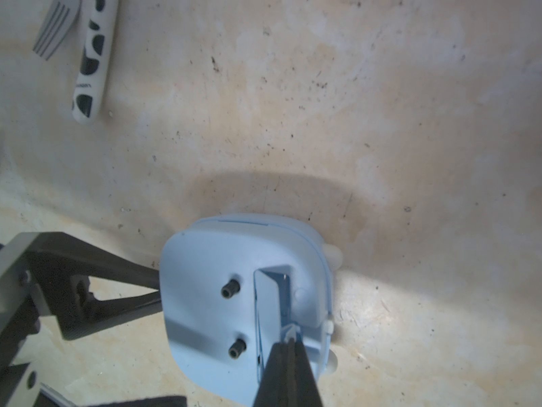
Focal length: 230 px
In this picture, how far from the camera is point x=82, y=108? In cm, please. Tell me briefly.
16.2 cm, roughly.
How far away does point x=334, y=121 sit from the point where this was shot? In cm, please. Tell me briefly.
About 11.4 cm from the camera.
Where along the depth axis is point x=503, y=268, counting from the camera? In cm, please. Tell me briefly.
That's 9.4 cm.
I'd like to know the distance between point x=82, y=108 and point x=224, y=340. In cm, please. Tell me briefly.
Roughly 16.4 cm in a straight line.
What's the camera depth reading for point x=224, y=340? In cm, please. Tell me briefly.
Roughly 10.8 cm.
